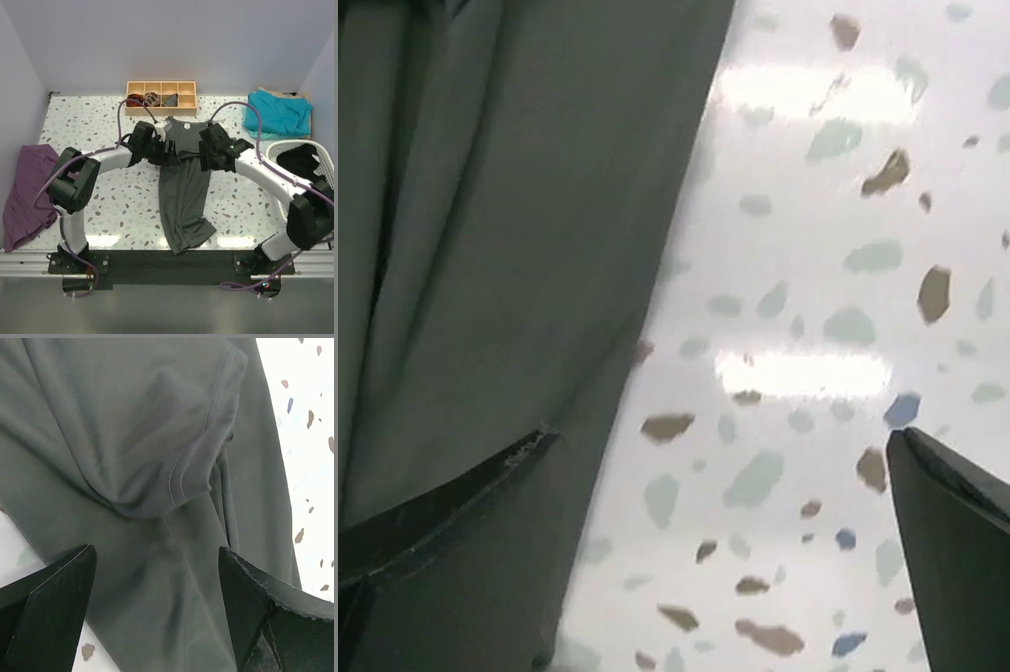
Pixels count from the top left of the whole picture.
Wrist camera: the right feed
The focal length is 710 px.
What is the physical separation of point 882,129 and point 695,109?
0.211 feet

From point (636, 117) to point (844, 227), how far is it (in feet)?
0.261

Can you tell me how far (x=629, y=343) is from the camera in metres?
0.247

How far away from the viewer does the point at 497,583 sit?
110 mm

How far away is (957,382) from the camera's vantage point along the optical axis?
10.25 inches

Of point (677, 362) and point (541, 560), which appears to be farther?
point (677, 362)

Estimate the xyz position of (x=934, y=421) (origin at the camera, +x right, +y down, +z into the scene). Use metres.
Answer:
(0.100, 0.033, 0.263)

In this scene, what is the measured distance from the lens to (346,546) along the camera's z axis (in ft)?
0.289

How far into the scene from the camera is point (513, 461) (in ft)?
0.405

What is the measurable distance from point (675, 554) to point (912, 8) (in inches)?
8.35

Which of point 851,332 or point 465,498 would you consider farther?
point 851,332

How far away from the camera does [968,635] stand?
0.325 ft

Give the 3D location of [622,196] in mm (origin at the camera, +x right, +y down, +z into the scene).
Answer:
(-17, -46, 235)

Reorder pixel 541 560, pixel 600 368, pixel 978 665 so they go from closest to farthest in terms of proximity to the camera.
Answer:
pixel 978 665, pixel 541 560, pixel 600 368

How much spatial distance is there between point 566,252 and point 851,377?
0.366 ft

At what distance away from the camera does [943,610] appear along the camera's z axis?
11.1 centimetres

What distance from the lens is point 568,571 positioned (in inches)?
10.54
